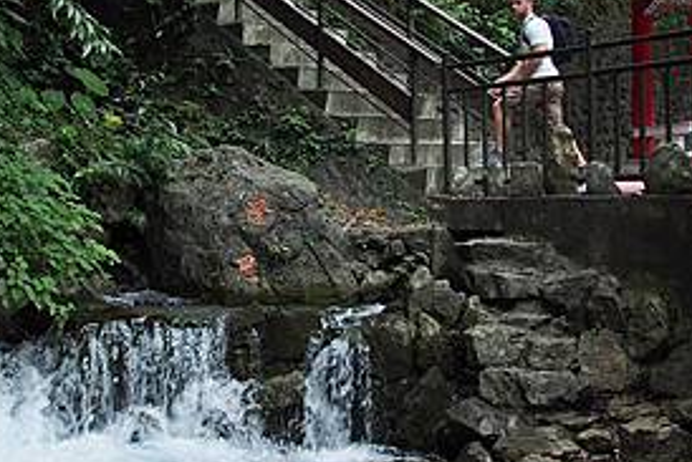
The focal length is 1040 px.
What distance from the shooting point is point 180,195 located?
9.59 metres

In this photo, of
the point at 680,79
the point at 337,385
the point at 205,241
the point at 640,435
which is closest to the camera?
the point at 640,435

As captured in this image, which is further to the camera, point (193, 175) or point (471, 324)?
point (193, 175)

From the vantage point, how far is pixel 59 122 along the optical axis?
1022cm

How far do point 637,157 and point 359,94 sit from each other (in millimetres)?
3020

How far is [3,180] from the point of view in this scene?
785 cm

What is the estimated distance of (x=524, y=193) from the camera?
26.9ft

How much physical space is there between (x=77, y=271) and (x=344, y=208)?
4.64 metres

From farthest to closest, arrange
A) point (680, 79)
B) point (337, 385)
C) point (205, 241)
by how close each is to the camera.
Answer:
1. point (680, 79)
2. point (205, 241)
3. point (337, 385)

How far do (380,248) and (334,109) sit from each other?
7.79ft

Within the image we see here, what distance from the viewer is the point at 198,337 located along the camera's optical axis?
308 inches

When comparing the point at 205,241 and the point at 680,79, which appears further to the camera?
the point at 680,79

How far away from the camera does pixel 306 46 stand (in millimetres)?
11852

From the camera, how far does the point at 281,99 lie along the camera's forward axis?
42.7 feet

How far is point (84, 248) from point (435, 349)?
8.86 feet

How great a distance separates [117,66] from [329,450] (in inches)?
271

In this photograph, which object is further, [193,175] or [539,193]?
[193,175]

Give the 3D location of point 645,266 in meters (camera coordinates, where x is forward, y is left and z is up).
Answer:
(7.39, -2.01, -0.23)

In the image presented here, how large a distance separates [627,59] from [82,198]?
969cm

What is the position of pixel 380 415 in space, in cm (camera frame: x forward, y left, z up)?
(769, -23, -133)

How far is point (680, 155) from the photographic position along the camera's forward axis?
725 cm

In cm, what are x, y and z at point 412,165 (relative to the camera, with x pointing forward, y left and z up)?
(1069, -66, 67)

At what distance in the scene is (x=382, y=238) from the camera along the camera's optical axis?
9597mm
